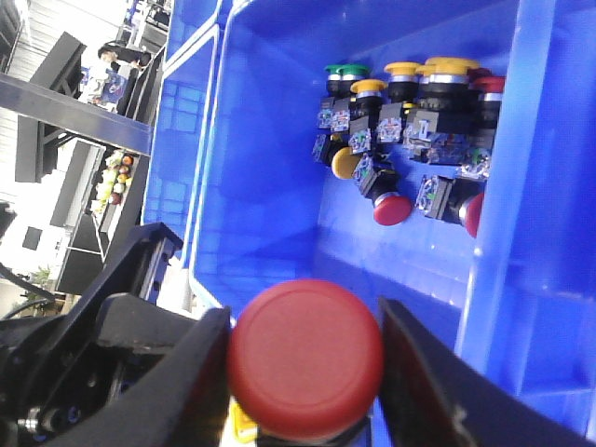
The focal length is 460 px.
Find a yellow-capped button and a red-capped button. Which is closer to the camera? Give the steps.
Yellow-capped button: at (367, 84), depth ≈ 46.9 cm
Red-capped button: at (304, 353), depth ≈ 9.9 cm
Depths: 9.9 < 46.9
Closer to the camera: red-capped button
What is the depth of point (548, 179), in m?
0.17
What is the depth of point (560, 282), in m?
0.18
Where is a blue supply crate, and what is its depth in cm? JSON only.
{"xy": [189, 81], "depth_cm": 87.3}
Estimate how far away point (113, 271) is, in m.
0.22
